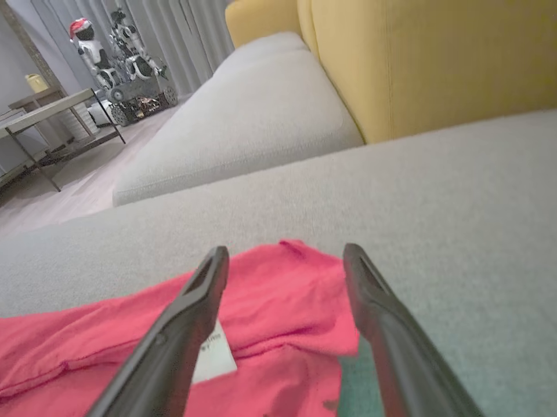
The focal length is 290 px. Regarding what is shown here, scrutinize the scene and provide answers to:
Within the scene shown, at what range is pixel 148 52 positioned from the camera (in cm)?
308.6

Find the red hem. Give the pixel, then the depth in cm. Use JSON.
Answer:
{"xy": [270, 300], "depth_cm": 16.7}

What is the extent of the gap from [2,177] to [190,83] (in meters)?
2.183

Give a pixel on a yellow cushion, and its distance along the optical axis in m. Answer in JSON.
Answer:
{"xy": [431, 52], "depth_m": 0.403}

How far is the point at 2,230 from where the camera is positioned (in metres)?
1.649

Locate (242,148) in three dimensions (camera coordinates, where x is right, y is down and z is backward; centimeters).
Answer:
(-7.1, -11.7, -57.5)

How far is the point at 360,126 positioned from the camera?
59.2 centimetres

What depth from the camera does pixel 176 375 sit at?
0.206 feet

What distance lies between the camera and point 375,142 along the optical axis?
1.770ft

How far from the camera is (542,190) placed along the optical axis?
221mm

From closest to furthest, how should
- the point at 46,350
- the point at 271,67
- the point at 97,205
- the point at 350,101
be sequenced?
the point at 46,350 → the point at 350,101 → the point at 271,67 → the point at 97,205

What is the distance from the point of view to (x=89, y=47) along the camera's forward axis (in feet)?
10.085

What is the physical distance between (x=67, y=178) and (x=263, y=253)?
8.003 ft

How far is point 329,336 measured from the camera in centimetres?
14.1

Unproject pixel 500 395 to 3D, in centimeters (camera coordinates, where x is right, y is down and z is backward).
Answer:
(10.5, 8.9, -12.3)

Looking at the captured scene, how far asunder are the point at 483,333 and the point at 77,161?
9.710 feet

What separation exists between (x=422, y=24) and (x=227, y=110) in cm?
48.2

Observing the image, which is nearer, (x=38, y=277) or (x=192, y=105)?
(x=38, y=277)

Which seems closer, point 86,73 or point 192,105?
point 192,105

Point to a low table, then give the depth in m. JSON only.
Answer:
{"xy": [28, 119], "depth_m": 1.754}
